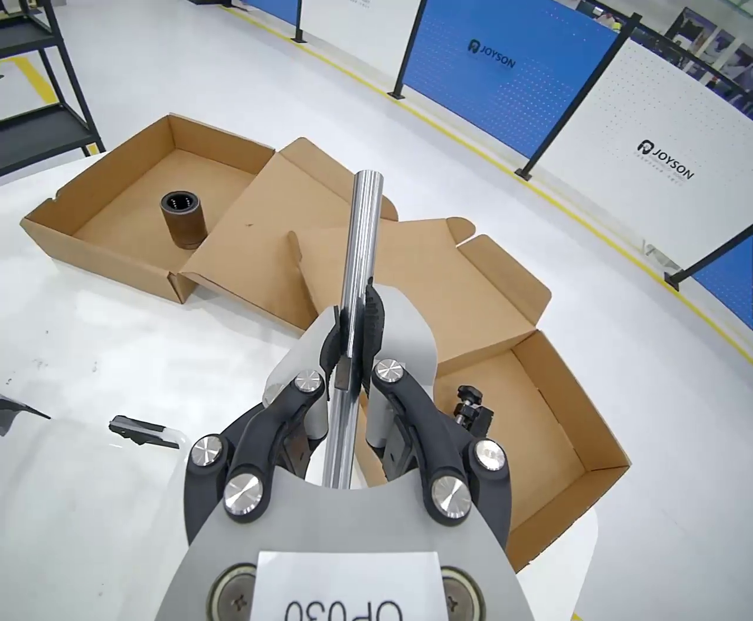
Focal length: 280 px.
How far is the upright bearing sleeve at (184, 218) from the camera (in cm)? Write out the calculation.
Physical size ≈ 4.9 cm
Edges: (168, 225), (203, 212)
Size in pixels = sqrt((203 - 168)^2 + (225 - 212)^2) = 37 px
Depth = focal length * physical size / size in pixels = 280 * 4.9 / 37 = 37.1 cm
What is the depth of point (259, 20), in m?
2.85
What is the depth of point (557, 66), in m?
1.75
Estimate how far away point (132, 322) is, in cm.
35.3
